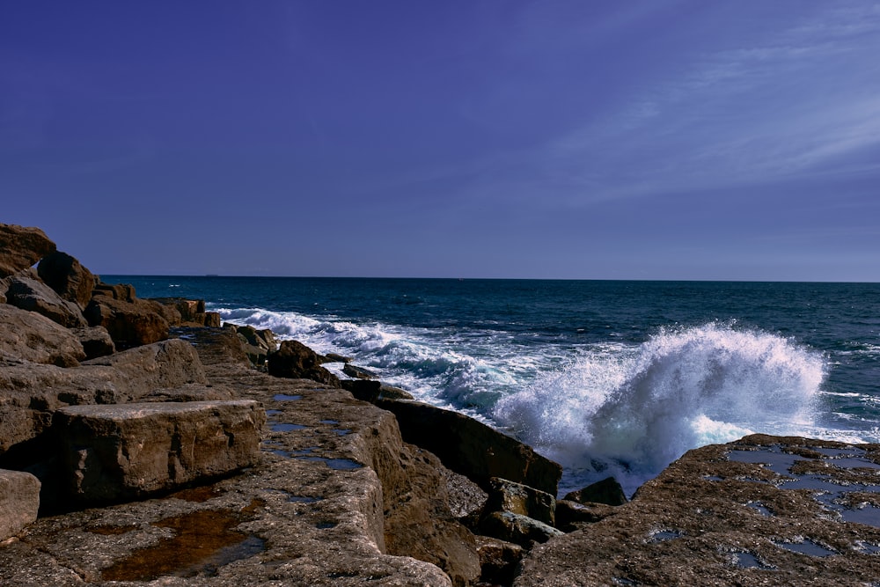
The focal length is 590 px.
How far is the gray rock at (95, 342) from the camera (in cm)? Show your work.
Edges: (88, 326), (101, 356)
True size ≈ 29.1 cm
Size in the image = √((101 - 88)² + (356 - 326)²) = 33 px
Depth = focal length × true size / size in the image = 590 × 29.1 / 33 = 520.3 cm
